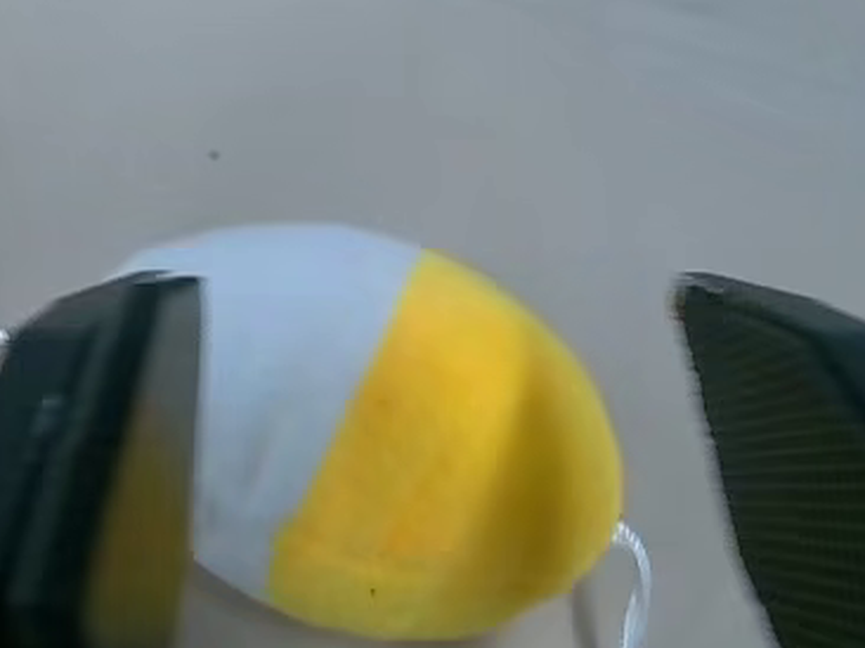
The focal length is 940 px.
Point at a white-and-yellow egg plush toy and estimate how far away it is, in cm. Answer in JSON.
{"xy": [369, 448], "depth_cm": 12.8}
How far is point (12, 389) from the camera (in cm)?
6.8
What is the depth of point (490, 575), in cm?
12.8
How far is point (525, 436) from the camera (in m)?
0.130
